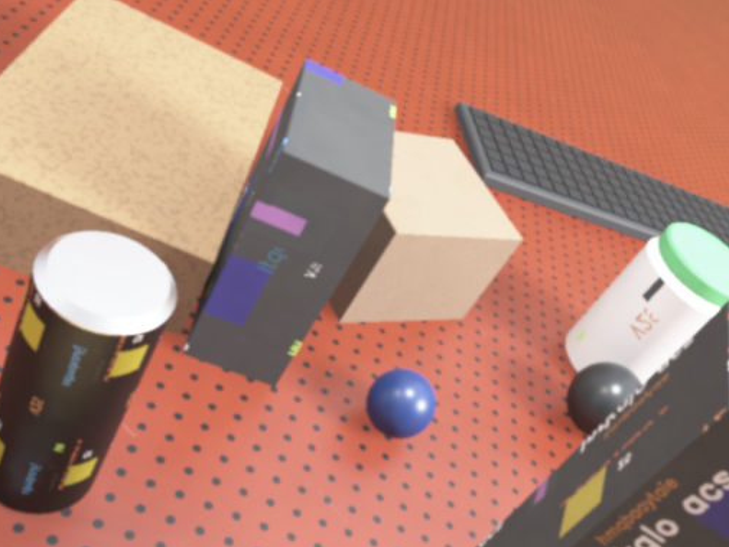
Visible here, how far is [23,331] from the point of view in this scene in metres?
0.324

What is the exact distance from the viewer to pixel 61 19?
0.567 metres

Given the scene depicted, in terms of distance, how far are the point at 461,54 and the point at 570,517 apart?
84.2 centimetres

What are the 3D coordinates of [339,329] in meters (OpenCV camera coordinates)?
(-0.016, 0.038, 0.569)

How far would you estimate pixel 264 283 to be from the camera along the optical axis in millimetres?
455

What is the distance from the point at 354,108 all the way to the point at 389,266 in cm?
12.0

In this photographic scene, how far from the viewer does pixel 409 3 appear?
3.506 ft

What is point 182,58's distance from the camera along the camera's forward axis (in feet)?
1.973

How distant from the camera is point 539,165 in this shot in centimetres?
86.2

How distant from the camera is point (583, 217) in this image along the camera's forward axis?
0.852 m

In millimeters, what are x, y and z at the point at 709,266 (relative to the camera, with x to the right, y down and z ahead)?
(246, -5, 590)

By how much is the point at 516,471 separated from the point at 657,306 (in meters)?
0.160

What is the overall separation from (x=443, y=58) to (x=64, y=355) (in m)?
0.761

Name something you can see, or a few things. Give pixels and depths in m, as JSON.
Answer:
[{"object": "ball", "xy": [599, 393], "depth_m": 0.575}, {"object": "box", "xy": [103, 146], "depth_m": 0.493}, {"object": "keyboard", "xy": [604, 191], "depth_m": 0.894}]

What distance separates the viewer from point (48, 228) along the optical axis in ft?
1.513
